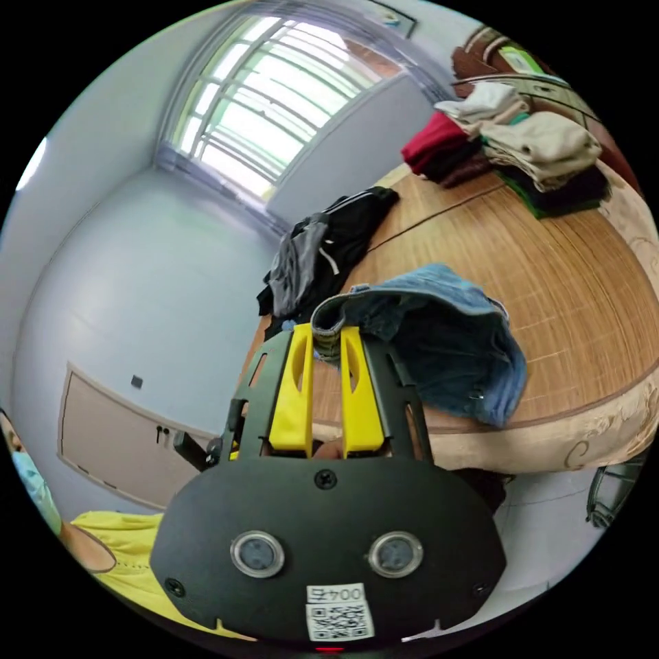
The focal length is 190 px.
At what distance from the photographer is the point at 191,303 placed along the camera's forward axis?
5.043 ft

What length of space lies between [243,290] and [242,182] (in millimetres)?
1478

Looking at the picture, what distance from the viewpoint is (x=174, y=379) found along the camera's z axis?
1.328m

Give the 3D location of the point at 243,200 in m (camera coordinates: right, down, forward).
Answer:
(-1.082, -1.648, 1.868)

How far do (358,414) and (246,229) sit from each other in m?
2.593

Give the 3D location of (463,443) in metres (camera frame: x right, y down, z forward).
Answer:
(0.223, 0.181, 0.247)

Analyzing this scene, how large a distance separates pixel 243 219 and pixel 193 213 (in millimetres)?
635

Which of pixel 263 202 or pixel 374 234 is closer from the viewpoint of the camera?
pixel 374 234

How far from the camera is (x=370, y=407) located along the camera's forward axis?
0.071 meters

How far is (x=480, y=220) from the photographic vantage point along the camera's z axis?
1.273 ft

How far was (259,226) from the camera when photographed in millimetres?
2145

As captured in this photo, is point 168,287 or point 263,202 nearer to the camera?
point 168,287

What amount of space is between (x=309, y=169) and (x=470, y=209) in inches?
72.00

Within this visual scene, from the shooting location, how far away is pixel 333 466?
48 mm

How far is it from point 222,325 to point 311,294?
51.70 inches

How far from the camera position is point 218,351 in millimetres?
1653

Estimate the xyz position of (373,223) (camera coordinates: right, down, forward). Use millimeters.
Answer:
(190, -503, 767)

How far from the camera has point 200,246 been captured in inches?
64.30

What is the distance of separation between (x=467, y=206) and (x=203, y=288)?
2095 mm

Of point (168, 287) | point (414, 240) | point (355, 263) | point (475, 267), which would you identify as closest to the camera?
point (475, 267)

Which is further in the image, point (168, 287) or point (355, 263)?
point (168, 287)

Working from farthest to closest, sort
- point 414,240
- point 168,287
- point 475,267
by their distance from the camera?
1. point 168,287
2. point 414,240
3. point 475,267

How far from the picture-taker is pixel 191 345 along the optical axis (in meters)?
1.494
